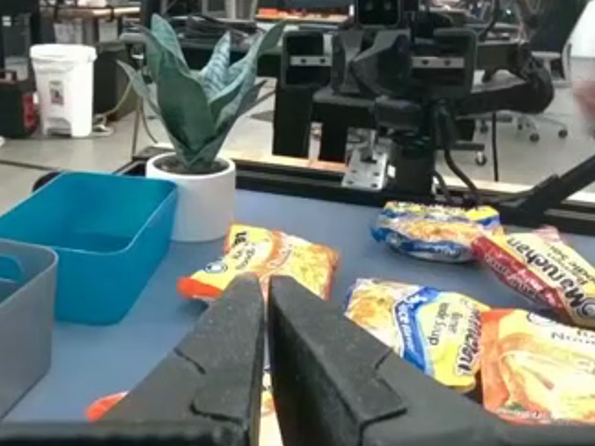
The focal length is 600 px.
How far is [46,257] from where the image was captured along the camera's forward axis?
0.392 metres

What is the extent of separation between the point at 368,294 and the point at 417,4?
0.313 metres

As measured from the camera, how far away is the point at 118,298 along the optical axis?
0.451 metres

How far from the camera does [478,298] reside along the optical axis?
55.8cm

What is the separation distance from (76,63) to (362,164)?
141.04 inches

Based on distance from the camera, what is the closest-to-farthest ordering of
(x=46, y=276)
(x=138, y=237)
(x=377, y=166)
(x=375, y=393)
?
(x=375, y=393) → (x=46, y=276) → (x=138, y=237) → (x=377, y=166)

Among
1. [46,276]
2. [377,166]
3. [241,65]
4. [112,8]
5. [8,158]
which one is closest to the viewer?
[46,276]

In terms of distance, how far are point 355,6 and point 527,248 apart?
280mm

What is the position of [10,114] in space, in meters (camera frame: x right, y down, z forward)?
(-2.004, -0.756, 3.890)

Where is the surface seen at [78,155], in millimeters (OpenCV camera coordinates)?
(-1439, -445, 3733)

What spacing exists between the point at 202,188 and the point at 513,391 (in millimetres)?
328

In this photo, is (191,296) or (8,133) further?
(8,133)

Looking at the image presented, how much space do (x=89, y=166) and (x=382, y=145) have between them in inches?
119.83

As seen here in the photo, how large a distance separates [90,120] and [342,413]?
4361mm

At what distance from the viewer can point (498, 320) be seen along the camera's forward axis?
452 millimetres

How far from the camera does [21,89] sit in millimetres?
3848

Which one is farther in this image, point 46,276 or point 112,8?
point 112,8

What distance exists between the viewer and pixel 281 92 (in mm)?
1199

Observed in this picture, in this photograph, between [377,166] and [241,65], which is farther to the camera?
[377,166]

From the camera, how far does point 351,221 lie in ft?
2.312

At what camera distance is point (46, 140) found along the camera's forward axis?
13.078 ft

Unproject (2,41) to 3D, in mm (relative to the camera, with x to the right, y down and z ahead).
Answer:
(-2177, -1348, 4085)

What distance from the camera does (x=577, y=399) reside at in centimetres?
37.5
